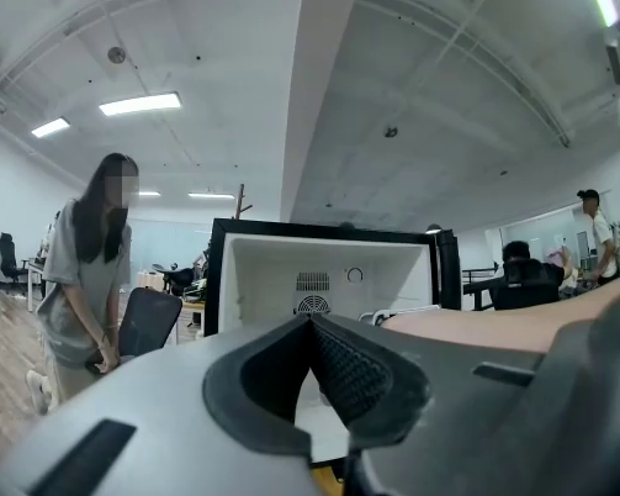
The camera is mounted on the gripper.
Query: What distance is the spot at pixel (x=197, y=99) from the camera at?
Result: ~6.7 feet
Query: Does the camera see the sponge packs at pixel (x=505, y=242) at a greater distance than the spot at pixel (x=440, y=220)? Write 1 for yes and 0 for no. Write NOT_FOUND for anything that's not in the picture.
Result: NOT_FOUND
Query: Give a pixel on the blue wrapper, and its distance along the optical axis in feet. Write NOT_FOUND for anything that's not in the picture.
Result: NOT_FOUND
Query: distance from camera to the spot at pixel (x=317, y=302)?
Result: ~1.6 feet
